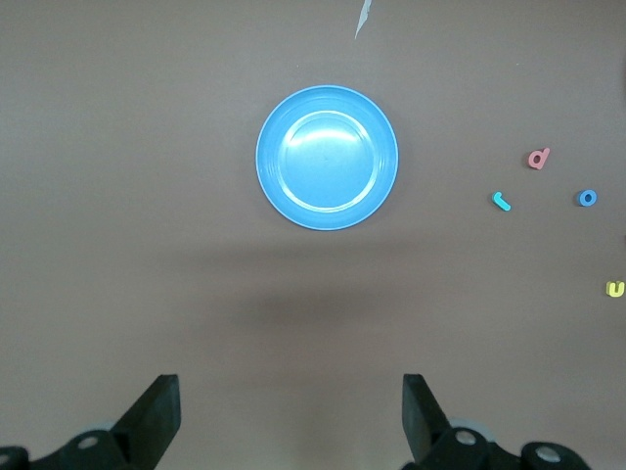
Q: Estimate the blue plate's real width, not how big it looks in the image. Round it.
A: 0.20 m.
